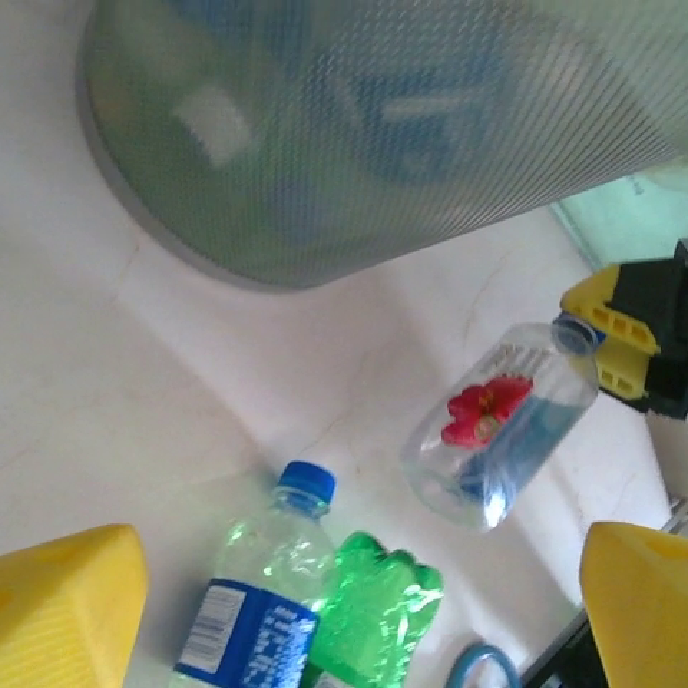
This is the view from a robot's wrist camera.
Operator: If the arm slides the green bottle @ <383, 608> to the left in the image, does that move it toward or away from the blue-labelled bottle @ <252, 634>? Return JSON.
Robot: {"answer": "toward"}
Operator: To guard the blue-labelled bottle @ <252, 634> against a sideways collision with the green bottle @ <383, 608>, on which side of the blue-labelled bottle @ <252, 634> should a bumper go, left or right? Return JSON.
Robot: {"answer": "right"}
